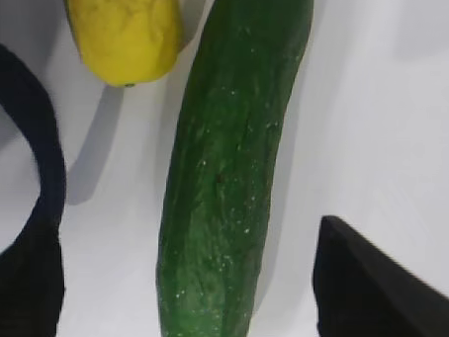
In the direction the fingers point, how far is the cucumber @ (232, 158) ahead of the jaws, in metres?
It's 0.059 meters.
How would you describe where the lemon @ (120, 4) is, relative to the fingers, on all three gripper axes, in metres?
0.022 meters to the left, 0.047 meters up and 0.088 meters forward in the hand's frame.
Lateral offset, tool tip to the cucumber @ (232, 158), in metres?
Around 0.018 meters to the right.
